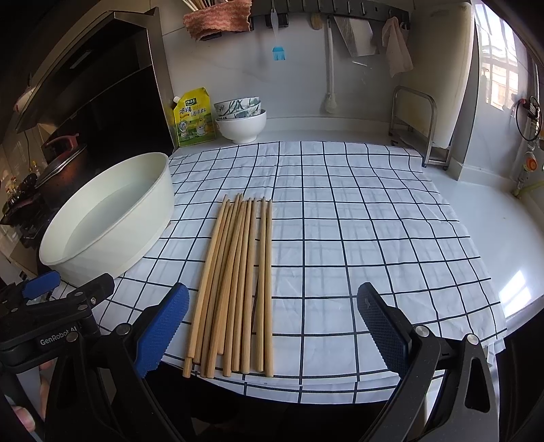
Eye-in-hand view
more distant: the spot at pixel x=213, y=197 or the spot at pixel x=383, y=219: the spot at pixel x=213, y=197
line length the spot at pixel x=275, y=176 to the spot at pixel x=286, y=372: 307 mm
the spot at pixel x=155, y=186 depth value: 231 mm
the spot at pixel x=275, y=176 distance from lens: 364 mm
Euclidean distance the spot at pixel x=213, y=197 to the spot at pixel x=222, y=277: 165 mm
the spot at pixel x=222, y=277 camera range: 214 mm
